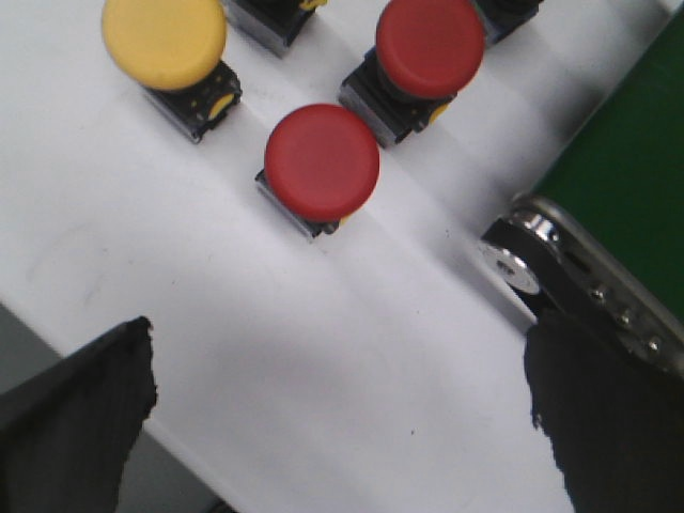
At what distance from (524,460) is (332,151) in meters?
0.179

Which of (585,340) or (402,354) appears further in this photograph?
(402,354)

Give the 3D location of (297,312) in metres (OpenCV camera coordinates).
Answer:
(-0.021, 0.036, 0.239)

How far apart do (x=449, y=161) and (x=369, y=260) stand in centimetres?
6.2

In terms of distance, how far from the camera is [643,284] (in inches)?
7.35

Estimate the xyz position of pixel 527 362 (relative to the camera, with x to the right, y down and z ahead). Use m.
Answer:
(0.038, 0.027, 0.109)

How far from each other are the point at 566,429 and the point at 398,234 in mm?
160

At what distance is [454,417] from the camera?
0.247m

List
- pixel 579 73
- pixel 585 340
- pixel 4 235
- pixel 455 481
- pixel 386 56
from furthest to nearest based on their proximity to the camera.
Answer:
pixel 579 73, pixel 455 481, pixel 4 235, pixel 386 56, pixel 585 340

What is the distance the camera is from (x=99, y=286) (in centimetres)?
22.7

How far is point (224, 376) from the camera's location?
9.13 inches

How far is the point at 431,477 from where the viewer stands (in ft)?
0.797

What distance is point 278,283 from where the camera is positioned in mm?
238

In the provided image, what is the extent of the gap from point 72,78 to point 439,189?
0.173 metres

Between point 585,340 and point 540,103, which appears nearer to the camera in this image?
point 585,340

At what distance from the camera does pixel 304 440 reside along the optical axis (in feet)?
0.772

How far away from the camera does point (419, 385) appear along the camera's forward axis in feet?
0.804
